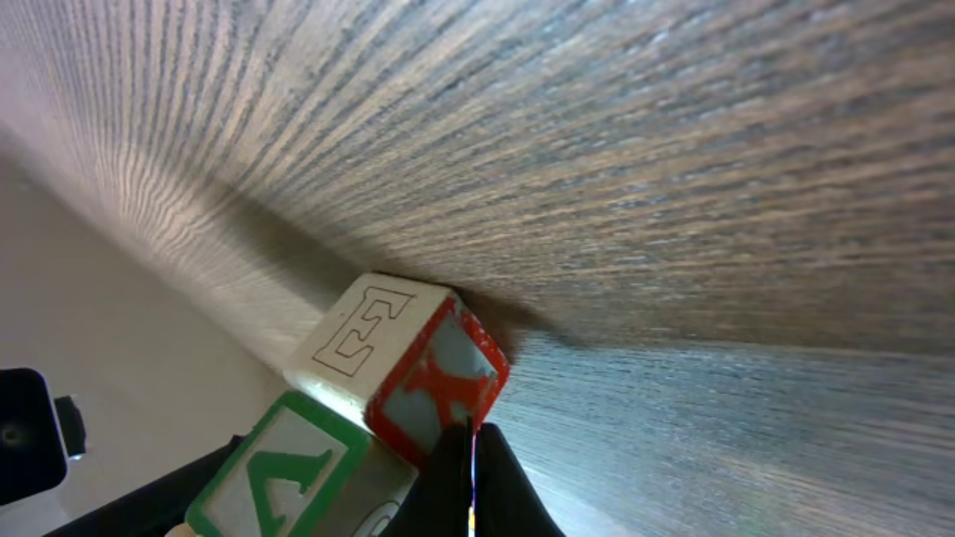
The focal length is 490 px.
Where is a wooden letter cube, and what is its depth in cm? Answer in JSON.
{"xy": [399, 363], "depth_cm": 8.7}
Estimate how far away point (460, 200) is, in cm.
7.0
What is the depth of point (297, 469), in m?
0.085
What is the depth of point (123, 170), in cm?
18.6
